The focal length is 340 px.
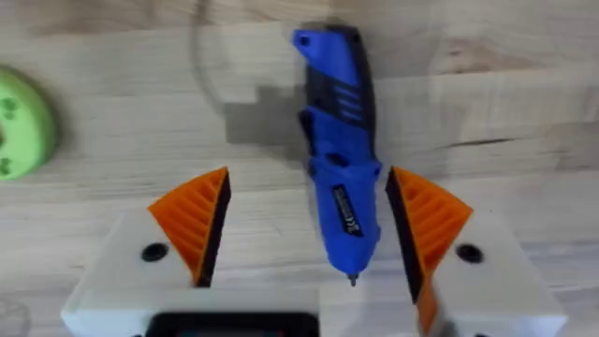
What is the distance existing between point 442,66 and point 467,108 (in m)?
0.040

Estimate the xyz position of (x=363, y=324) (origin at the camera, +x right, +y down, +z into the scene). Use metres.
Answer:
(0.066, 0.179, 0.380)

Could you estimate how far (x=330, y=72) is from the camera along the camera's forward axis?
0.220 meters

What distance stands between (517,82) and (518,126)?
0.122 feet

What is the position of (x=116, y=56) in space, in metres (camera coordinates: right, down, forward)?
(-0.136, -0.078, 0.249)

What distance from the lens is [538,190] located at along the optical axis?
11.88 inches

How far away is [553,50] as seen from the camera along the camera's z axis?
0.250 m

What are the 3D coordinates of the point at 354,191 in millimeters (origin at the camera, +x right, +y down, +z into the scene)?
(37, 20, 251)

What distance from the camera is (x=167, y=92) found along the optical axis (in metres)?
0.260

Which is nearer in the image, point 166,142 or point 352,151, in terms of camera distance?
point 352,151

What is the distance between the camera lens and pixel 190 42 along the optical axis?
9.65 inches

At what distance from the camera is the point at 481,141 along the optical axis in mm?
280

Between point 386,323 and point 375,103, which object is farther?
point 386,323

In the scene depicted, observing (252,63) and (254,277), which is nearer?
(252,63)

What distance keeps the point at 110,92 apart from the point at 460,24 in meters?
0.262

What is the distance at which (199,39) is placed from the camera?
0.802 feet

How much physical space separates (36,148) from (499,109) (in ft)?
1.166

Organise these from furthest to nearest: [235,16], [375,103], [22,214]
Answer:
1. [22,214]
2. [375,103]
3. [235,16]

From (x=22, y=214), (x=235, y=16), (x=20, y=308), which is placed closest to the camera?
(x=235, y=16)

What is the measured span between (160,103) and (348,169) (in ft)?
0.500

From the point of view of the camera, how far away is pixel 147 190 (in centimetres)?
29.8

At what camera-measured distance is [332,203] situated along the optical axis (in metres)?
0.257

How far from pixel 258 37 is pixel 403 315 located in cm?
31.9
